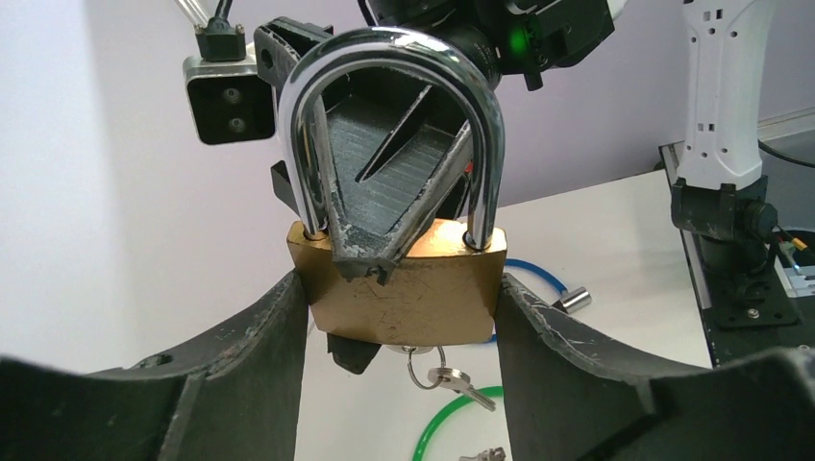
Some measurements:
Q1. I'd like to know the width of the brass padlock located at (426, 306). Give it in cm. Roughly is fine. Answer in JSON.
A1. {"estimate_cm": 6}

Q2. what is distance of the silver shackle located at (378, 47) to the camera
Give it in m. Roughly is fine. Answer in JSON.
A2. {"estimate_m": 0.09}

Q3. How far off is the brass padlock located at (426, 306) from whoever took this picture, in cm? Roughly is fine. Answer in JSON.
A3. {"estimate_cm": 13}

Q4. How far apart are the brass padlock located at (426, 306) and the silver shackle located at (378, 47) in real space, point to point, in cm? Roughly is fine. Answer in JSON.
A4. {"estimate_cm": 8}

